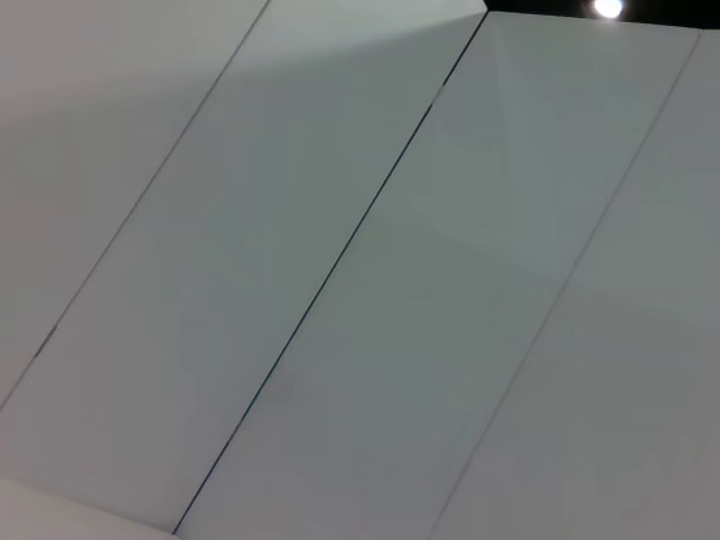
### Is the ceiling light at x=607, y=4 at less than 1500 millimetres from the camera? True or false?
false

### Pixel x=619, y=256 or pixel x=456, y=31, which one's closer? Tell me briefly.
Weighing pixel x=456, y=31 against pixel x=619, y=256 for camera distance, the nearer is pixel x=619, y=256.

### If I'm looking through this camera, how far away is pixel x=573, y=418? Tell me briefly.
The camera is separated from pixel x=573, y=418 by 937 millimetres.

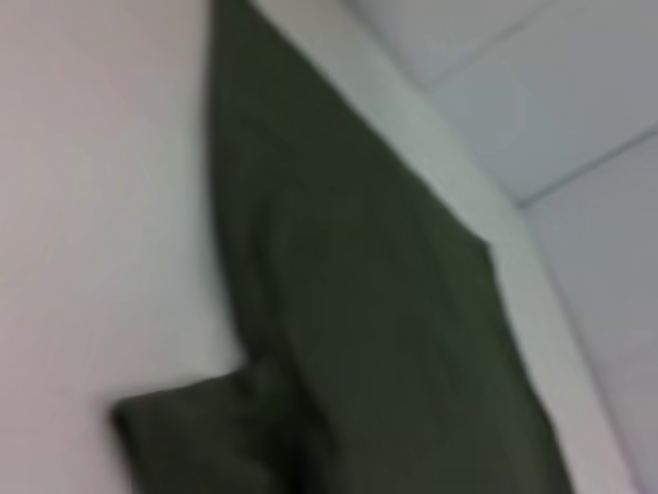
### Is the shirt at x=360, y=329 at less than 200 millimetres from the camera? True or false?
false

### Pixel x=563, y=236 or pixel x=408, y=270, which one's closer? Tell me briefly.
Weighing pixel x=408, y=270 against pixel x=563, y=236 for camera distance, the nearer is pixel x=408, y=270.

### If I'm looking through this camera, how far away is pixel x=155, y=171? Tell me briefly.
The camera is separated from pixel x=155, y=171 by 355 millimetres.

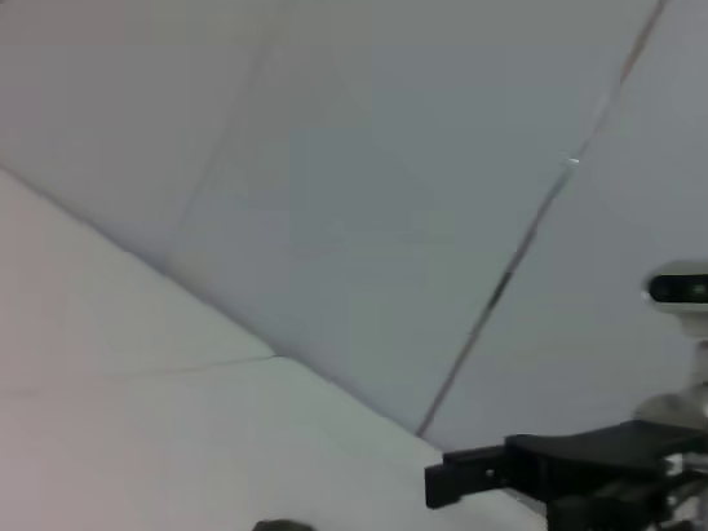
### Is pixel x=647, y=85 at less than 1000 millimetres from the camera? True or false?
true

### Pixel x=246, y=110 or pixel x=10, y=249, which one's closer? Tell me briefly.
Weighing pixel x=10, y=249 against pixel x=246, y=110 for camera distance, the nearer is pixel x=10, y=249.

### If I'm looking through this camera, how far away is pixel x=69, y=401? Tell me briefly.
The camera is separated from pixel x=69, y=401 by 522 millimetres.

